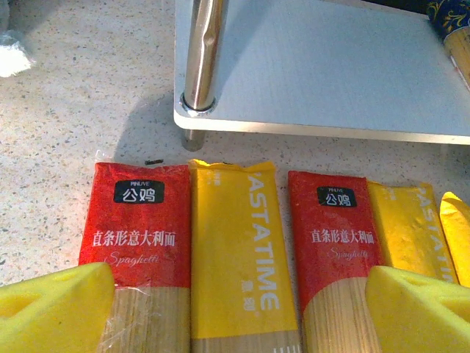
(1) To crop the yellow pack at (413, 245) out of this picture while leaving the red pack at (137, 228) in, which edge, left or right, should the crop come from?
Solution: Right
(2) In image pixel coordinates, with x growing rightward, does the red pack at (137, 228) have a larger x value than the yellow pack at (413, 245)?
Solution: No
